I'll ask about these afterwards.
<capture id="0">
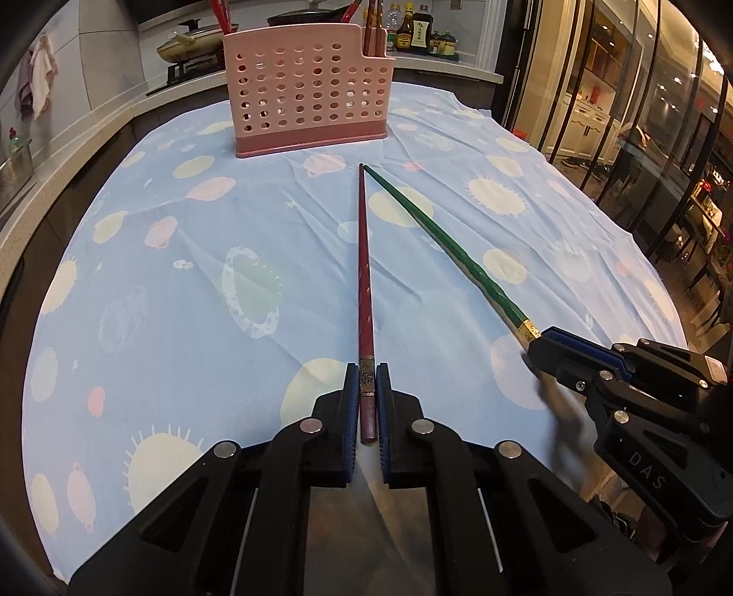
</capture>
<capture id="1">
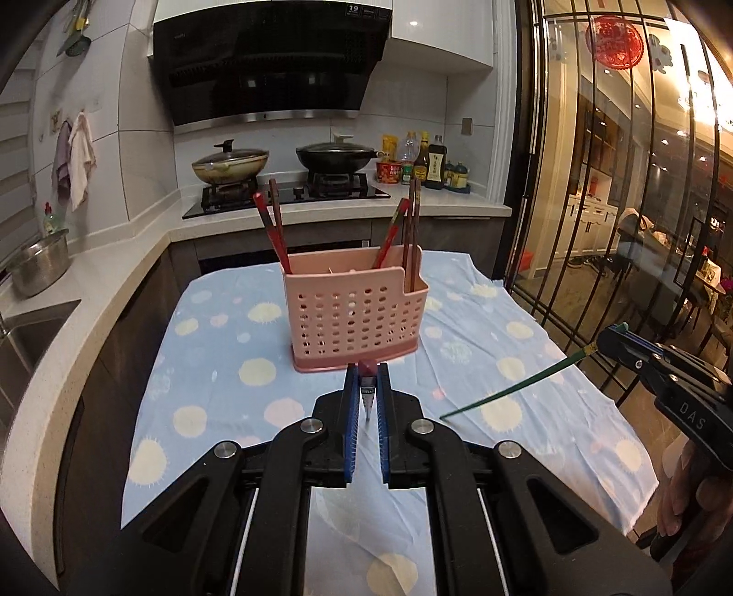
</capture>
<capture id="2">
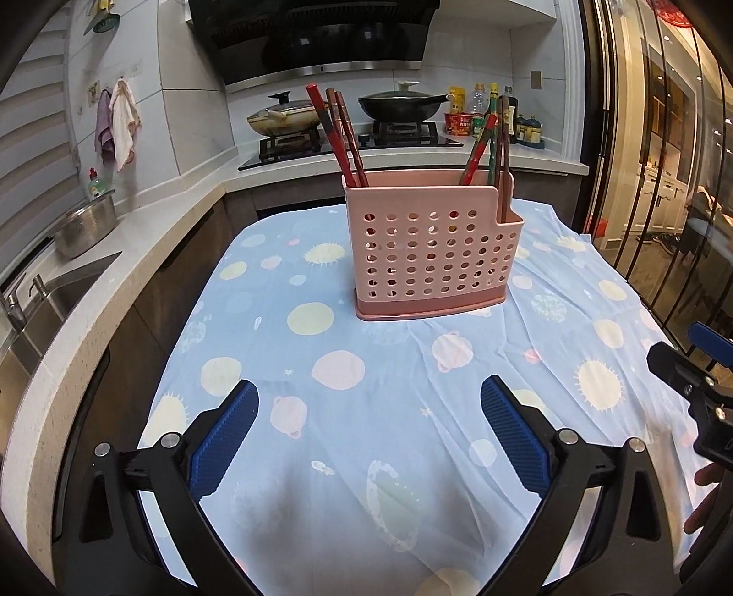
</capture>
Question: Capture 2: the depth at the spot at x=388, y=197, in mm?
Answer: 224 millimeters.

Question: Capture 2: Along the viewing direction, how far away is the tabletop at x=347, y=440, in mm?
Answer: 204 millimeters.

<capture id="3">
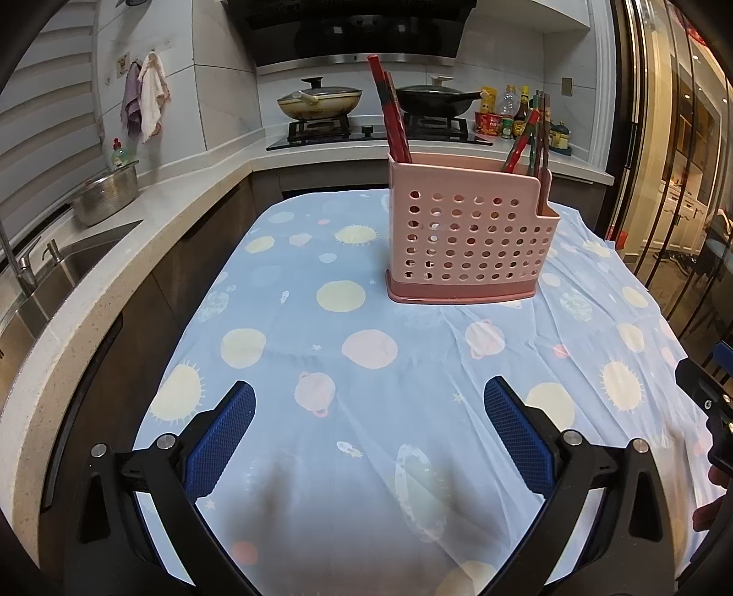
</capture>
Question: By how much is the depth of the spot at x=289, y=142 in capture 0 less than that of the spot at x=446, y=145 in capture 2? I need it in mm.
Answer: 553 millimeters.

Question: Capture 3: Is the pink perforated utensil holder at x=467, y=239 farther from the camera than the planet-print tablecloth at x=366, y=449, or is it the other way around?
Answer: The pink perforated utensil holder.

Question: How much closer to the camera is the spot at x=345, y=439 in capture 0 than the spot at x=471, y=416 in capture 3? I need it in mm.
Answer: 120 millimeters.

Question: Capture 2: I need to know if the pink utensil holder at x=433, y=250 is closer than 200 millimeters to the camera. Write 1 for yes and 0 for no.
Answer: 0

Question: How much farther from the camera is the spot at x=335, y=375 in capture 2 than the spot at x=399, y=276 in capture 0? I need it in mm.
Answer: 82 millimeters.

